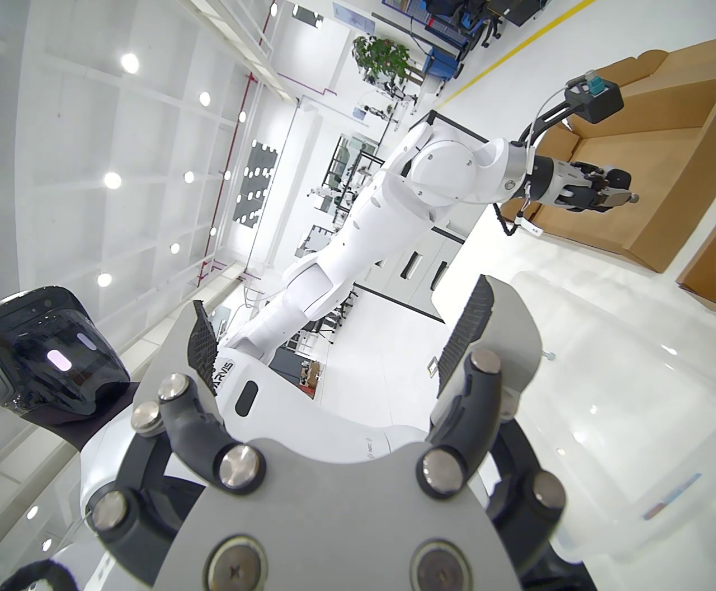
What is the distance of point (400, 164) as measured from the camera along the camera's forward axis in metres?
0.339

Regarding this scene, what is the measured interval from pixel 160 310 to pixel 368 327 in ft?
13.005

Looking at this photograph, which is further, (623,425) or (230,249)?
(230,249)

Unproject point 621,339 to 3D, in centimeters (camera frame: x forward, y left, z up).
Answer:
(31.8, -35.2, -6.2)

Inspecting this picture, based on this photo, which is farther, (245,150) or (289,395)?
(245,150)

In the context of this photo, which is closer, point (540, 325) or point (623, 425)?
point (623, 425)

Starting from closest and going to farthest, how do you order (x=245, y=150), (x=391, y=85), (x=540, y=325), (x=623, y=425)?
(x=623, y=425), (x=540, y=325), (x=391, y=85), (x=245, y=150)

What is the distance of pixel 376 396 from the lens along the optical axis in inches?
133.24

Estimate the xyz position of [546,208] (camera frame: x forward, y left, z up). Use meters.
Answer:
(0.530, -0.414, 0.169)

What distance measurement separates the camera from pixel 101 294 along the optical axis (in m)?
3.716

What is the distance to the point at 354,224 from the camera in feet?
1.271

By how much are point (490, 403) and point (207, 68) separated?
5495 mm

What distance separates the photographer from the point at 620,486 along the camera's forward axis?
0.849ft

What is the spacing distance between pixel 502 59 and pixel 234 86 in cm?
429.3

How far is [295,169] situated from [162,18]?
3038 mm

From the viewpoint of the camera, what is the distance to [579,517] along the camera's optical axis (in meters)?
0.282

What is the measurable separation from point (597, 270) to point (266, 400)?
555 millimetres

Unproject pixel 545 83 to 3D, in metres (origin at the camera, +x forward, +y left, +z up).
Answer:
(1.897, -1.537, 1.600)

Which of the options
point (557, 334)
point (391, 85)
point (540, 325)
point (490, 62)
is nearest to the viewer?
point (557, 334)

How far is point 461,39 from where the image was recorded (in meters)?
4.088

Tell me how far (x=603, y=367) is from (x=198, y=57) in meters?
5.327

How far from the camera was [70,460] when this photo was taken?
329.9 cm

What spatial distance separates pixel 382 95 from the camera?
16.576 ft
